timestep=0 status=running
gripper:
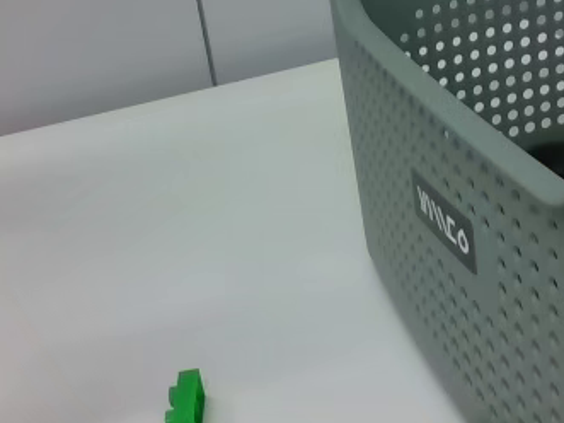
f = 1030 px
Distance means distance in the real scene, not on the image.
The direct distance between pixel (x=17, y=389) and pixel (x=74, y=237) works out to 0.131 meters.
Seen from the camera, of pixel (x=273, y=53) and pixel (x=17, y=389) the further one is pixel (x=273, y=53).
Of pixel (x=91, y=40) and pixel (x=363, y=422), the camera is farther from pixel (x=91, y=40).
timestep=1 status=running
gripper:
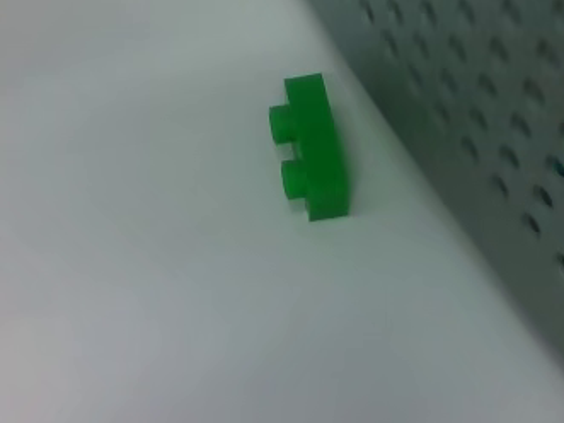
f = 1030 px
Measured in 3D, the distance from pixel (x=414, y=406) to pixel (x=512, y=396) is 0.021 meters.
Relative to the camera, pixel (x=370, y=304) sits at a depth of 0.229 meters.
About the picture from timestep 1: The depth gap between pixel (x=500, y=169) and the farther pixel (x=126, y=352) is 0.032 meters.
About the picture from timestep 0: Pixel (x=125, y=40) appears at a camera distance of 0.762 meters.
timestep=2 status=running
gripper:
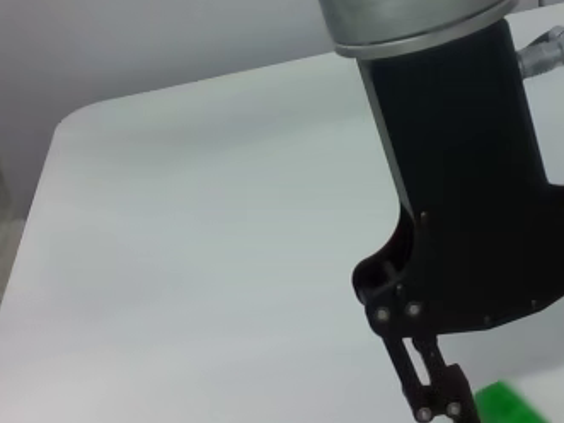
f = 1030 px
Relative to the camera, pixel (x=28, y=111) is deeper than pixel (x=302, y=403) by 0.300 meters.
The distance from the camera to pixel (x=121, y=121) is 0.642 meters.
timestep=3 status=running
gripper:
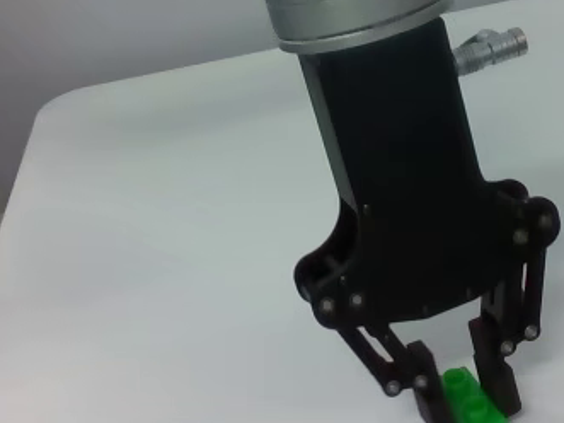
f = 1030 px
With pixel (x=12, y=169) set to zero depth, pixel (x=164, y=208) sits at -0.208 meters.
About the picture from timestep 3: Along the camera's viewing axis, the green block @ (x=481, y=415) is 0.357 meters out.
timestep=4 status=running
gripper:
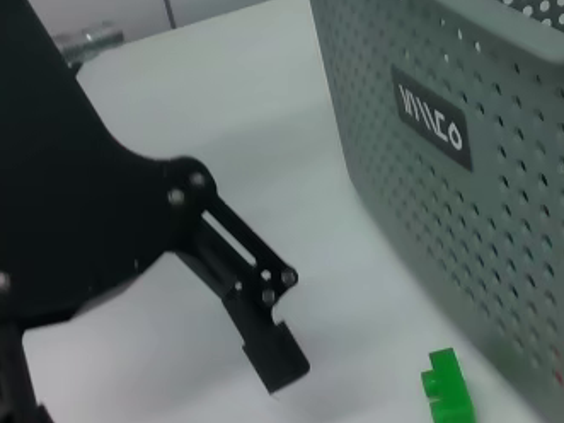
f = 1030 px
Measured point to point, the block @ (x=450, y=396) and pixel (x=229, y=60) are 0.355 meters apart.
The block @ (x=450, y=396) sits 0.355 meters from the camera.
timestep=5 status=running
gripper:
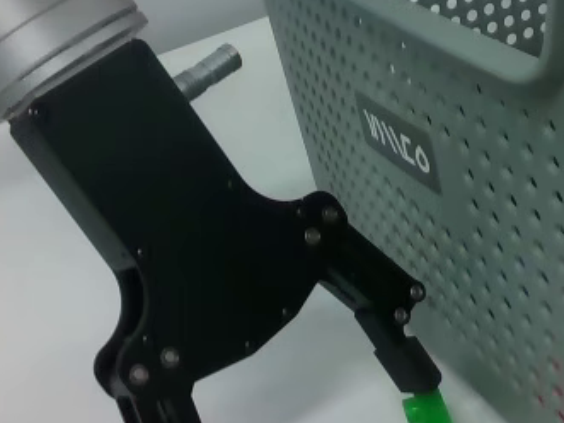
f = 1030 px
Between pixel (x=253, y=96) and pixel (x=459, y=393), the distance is 0.298 meters.
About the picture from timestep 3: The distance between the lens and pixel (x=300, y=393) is 0.402 meters.
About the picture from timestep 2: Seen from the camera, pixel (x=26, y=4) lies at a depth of 0.667 meters.
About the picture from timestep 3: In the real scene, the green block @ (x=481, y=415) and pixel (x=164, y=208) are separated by 0.227 meters, point to point.
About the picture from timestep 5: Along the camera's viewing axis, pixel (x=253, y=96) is 0.628 meters out.
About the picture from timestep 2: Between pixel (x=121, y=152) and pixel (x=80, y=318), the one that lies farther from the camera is pixel (x=121, y=152).
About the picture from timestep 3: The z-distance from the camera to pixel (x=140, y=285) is 0.481 meters.
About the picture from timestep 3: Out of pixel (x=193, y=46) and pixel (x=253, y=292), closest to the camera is pixel (x=253, y=292).
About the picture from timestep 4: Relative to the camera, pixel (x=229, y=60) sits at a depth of 0.659 meters.
